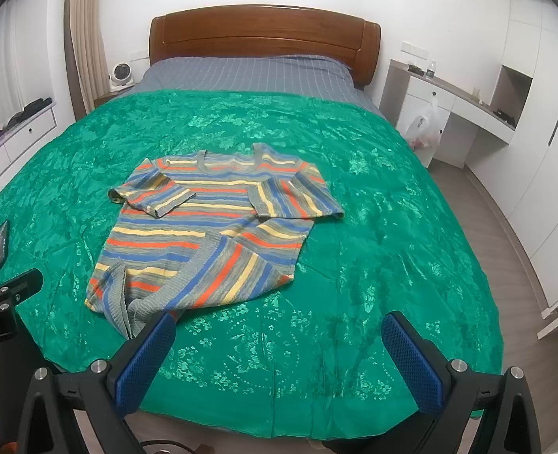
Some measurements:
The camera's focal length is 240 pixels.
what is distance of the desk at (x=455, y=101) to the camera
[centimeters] 121 centimeters
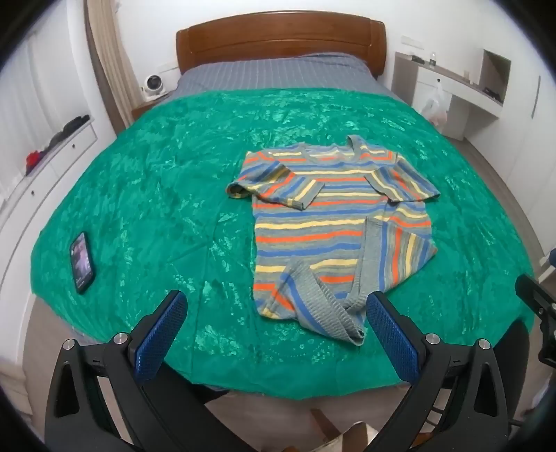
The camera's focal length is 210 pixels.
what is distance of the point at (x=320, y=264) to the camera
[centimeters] 30 centimeters
